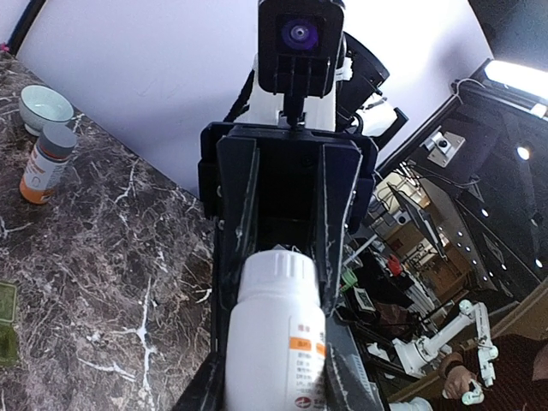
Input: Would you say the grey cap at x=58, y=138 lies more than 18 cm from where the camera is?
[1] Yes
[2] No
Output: [1]
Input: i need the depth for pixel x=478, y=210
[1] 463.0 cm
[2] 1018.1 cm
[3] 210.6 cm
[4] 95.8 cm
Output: [1]
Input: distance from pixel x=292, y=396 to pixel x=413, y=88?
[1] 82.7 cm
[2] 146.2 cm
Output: [1]
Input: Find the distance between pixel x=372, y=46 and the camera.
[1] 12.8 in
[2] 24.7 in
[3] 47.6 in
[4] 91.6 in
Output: [2]
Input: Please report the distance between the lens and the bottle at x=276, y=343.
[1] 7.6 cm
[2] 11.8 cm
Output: [1]
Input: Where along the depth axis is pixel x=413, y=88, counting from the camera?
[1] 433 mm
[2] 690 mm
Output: [2]
